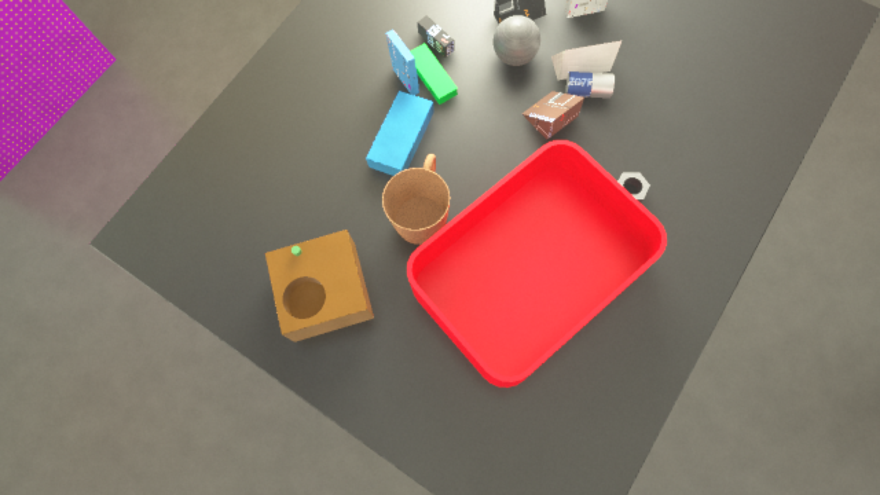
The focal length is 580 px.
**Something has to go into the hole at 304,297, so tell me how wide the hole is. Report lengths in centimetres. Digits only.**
5.2

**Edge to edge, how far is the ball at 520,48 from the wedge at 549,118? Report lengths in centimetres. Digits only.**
5.3

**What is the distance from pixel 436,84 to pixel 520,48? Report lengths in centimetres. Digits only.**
12.5

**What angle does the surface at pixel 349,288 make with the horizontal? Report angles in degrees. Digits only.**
0

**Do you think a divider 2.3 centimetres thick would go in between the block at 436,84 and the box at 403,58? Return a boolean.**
False

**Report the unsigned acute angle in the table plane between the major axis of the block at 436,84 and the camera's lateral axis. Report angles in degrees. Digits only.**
58

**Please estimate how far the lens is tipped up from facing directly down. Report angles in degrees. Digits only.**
19

